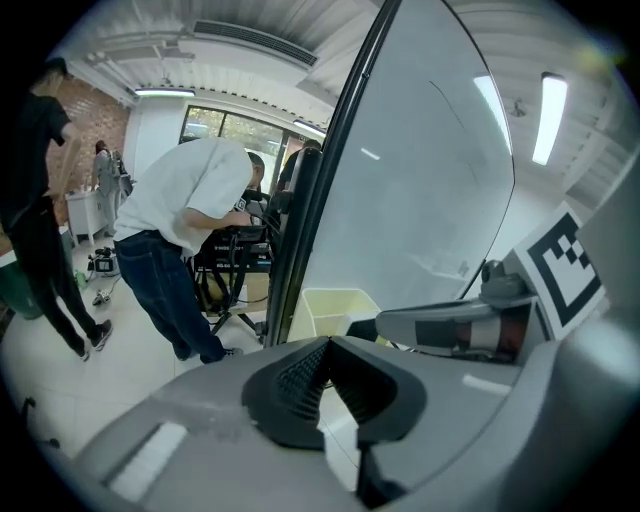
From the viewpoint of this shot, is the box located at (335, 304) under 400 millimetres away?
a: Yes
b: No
a
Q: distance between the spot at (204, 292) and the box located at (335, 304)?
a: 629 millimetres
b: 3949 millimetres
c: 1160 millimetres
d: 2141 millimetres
a
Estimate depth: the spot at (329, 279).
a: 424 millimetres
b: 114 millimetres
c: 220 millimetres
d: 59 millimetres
c
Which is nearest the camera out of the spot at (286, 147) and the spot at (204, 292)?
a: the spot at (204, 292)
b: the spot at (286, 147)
a
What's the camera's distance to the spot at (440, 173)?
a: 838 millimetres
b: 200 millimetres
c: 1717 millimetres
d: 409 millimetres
b
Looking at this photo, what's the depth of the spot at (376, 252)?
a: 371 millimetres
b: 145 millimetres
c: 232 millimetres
c
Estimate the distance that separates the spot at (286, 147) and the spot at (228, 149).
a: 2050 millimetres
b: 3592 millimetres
b
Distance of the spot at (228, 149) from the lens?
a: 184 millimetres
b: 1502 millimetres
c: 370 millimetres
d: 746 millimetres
c
